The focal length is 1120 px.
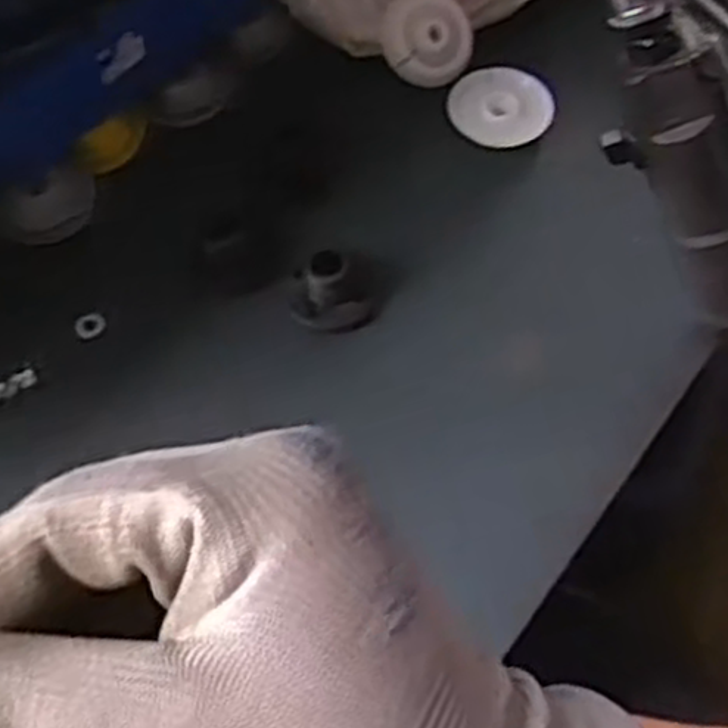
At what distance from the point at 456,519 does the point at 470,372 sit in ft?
0.207

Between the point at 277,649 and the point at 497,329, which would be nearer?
the point at 277,649

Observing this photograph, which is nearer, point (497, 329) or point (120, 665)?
point (120, 665)

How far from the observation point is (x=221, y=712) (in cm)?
19.3

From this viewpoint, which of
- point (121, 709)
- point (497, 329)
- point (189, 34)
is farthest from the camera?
point (189, 34)

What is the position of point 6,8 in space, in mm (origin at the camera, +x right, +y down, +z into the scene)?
(-163, -163, 516)

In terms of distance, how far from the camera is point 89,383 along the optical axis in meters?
0.498

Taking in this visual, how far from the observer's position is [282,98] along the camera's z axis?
54.8 centimetres

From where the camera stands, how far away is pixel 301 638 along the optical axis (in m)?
0.195

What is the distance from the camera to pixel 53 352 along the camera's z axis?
0.501 m

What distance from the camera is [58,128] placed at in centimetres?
50.3

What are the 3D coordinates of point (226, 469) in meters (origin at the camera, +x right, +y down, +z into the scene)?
(-0.024, 0.019, 0.202)

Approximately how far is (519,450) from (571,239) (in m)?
0.098

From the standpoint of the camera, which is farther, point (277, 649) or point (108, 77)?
point (108, 77)

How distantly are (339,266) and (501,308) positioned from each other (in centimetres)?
7.3

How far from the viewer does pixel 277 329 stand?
49.5cm

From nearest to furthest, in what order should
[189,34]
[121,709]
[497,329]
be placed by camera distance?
[121,709] → [497,329] → [189,34]

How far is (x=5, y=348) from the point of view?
50.3cm

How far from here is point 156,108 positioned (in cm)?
54.7

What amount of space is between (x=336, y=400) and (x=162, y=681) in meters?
0.295

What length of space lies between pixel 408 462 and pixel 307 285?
0.294 ft

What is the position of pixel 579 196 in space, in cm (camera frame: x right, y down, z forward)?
(10.0, -7.8, 51.1)
